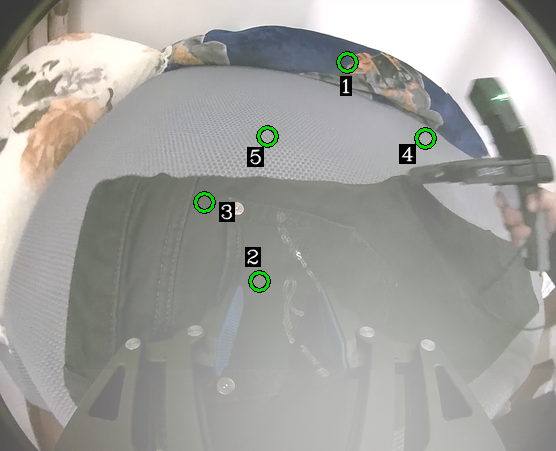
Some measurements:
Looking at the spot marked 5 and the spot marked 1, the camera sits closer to the spot marked 5.
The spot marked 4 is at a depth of 371 millimetres.
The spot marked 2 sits 136 millimetres from the camera.
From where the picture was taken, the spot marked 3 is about 148 millimetres away.
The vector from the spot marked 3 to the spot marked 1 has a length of 430 millimetres.
